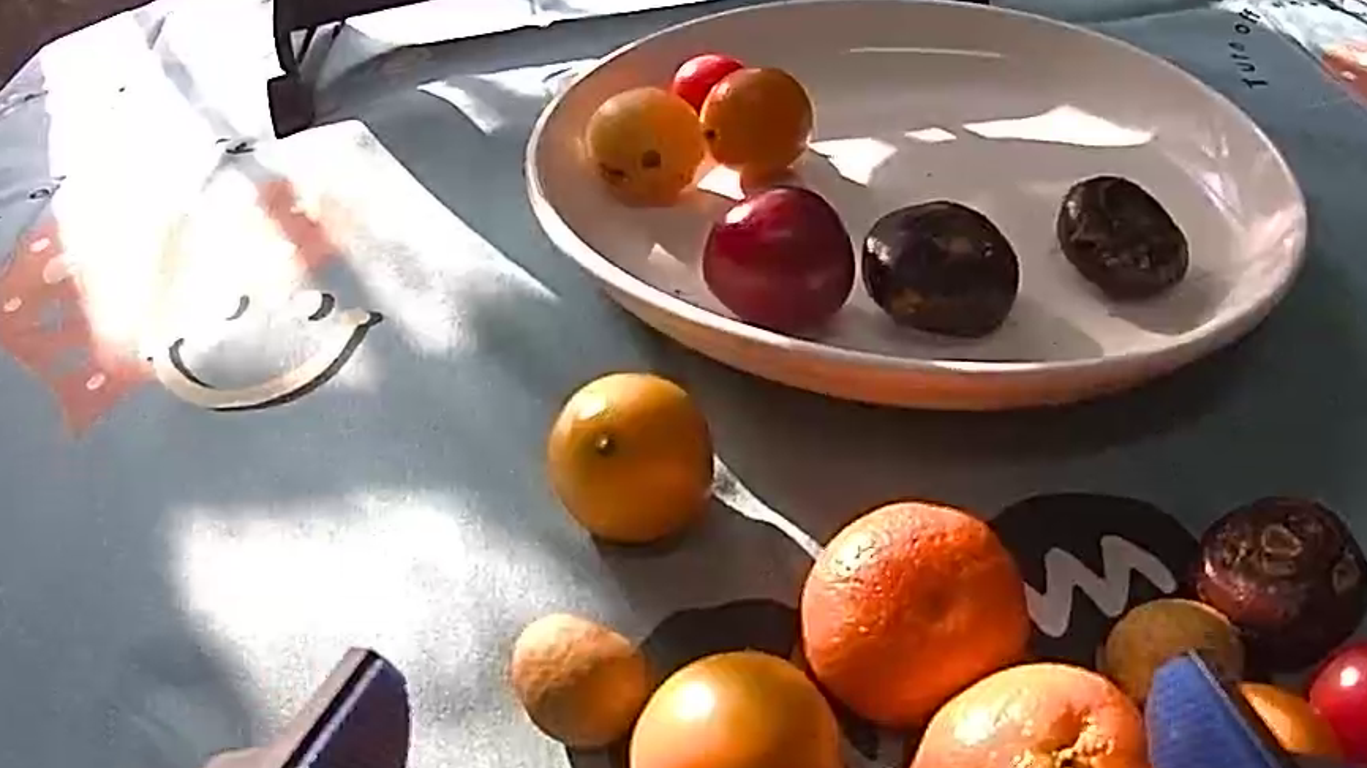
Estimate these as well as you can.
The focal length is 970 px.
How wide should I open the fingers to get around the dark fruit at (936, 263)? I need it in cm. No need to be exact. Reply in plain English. The width of the dark fruit at (936, 263) is 4 cm.
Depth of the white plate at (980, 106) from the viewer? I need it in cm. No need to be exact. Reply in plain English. From the look of it, the white plate at (980, 106) is 38 cm from the camera.
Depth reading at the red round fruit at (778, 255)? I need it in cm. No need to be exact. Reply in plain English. Along the camera's viewing axis, the red round fruit at (778, 255) is 25 cm out.
